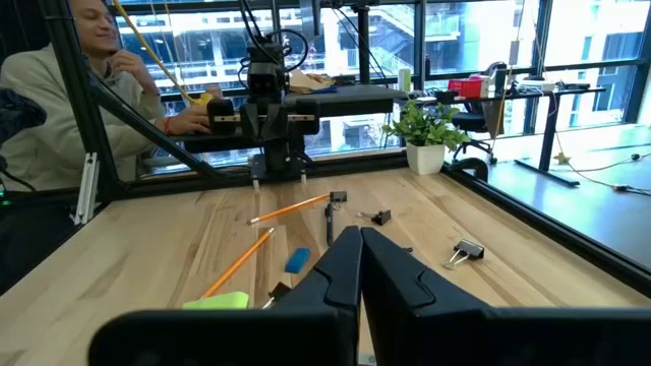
Query: A mislabeled point sits on the orange pencil at [238, 263] although it was supposed to mark the binder clip at [469, 249]. Is the mistake an offset to the left or right?
Result: left
Query: If this image were rotated 180 degrees, which side of the gripper would the binder clip at [469, 249] be on, left or right?
Result: left
